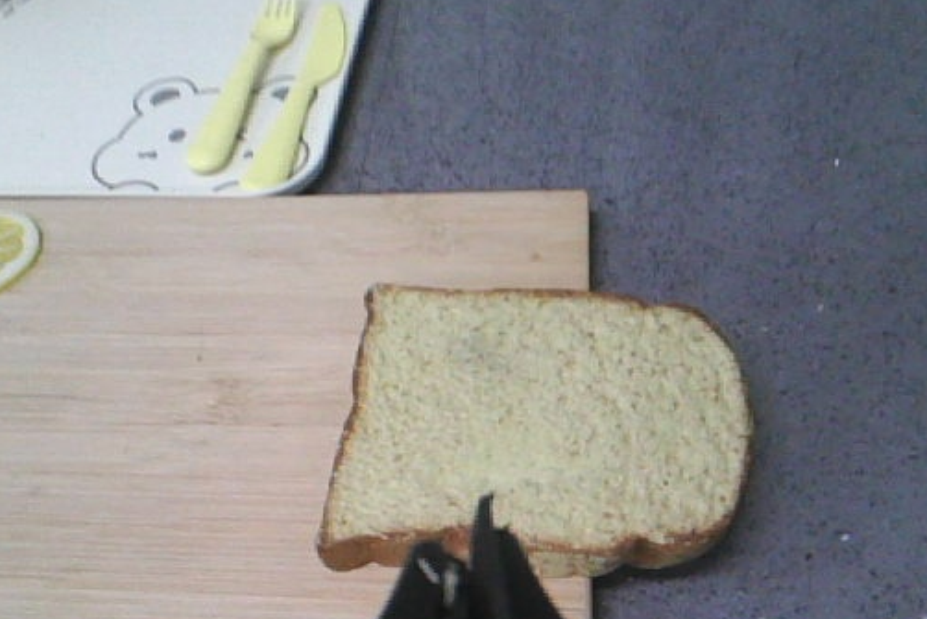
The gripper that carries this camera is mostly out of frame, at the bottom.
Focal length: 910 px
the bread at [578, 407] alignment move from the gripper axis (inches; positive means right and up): 1.6, -2.2
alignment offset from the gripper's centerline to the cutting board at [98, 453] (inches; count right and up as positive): -5.4, -3.3
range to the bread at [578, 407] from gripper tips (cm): 20.4
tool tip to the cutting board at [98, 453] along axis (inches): 8.4
